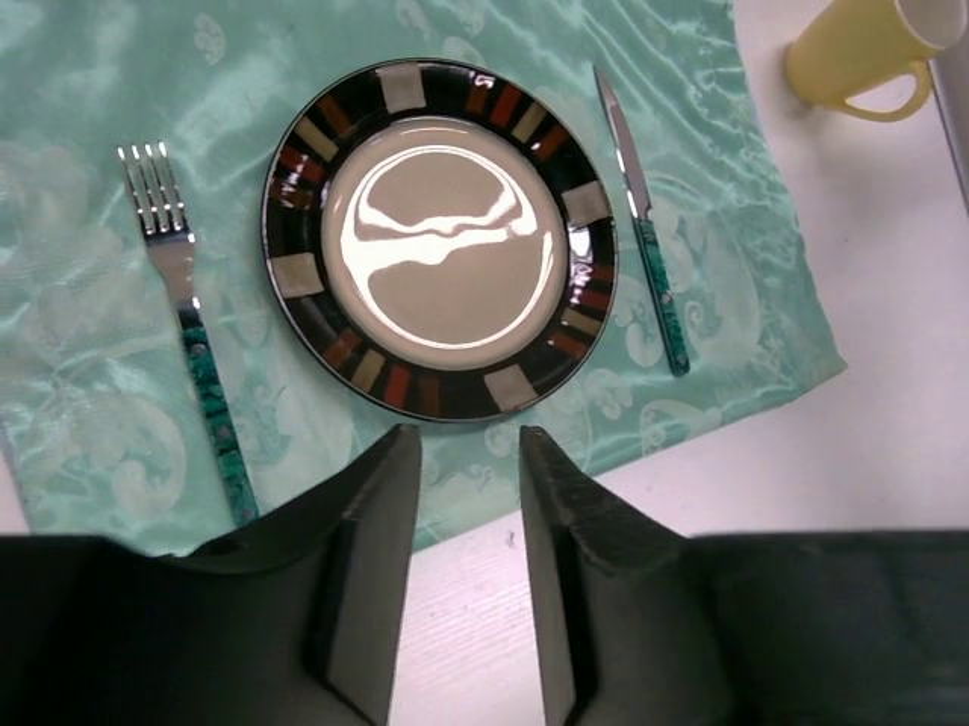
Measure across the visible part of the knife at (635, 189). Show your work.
Real span ≈ 22.3 cm
Edge pixels: (608, 80), (682, 374)
Apparent span = sqrt((682 - 608)^2 + (374 - 80)^2) = 303 px
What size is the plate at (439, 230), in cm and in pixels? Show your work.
Real span ≈ 22.1 cm
Edge pixels: (439, 61), (439, 419)
Apparent span = 419 - 61 = 358 px
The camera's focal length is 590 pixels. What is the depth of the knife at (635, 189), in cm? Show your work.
Depth = focal length * real span / apparent span = 590 * 22.3 / 303 = 43.4 cm
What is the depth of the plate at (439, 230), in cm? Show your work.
Depth = focal length * real span / apparent span = 590 * 22.1 / 358 = 36.4 cm
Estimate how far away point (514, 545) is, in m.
0.379
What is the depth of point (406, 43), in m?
0.376
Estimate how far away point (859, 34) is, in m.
0.441
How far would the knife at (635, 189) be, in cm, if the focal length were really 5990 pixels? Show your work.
Depth = focal length * real span / apparent span = 5990 * 22.3 / 303 = 440.8 cm
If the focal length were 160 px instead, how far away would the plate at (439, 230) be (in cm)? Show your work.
Depth = focal length * real span / apparent span = 160 * 22.1 / 358 = 9.9 cm
